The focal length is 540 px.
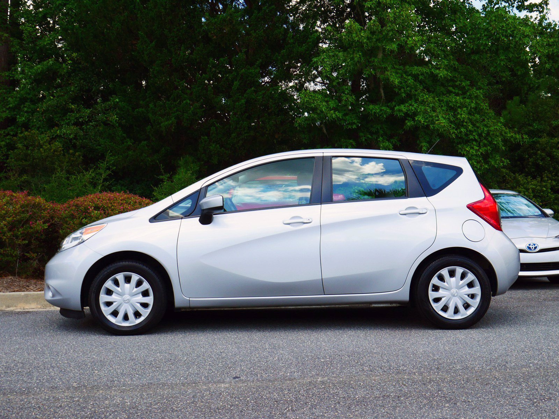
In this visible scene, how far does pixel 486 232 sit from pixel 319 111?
12.7 metres

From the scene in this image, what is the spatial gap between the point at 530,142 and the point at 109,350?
19.9 metres

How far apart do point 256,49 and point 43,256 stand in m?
13.3

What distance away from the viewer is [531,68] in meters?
23.0

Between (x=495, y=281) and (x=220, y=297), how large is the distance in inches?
108

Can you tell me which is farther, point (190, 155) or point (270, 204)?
point (190, 155)

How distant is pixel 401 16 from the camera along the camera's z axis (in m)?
16.1

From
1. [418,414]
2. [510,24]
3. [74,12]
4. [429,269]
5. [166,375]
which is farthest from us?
[74,12]

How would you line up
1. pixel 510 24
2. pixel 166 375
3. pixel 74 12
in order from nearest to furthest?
pixel 166 375 → pixel 510 24 → pixel 74 12

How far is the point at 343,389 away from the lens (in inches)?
143

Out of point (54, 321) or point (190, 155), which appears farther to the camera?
point (190, 155)

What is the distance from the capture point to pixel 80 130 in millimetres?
21078

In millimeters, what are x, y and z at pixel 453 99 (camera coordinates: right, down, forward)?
(5704, -3599, 17594)

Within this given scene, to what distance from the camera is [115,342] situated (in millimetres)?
4969

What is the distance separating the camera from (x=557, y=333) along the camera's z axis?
518 cm

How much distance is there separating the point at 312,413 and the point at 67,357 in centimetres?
237

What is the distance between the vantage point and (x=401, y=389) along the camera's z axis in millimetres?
3609

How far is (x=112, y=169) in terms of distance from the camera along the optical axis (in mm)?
21203

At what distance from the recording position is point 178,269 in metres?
5.16

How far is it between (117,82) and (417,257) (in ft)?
59.9

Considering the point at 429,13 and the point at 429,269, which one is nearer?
the point at 429,269

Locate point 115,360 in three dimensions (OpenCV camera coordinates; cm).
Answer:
(-133, 123, 436)

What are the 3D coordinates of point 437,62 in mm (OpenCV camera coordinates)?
(5320, -4956, 18078)
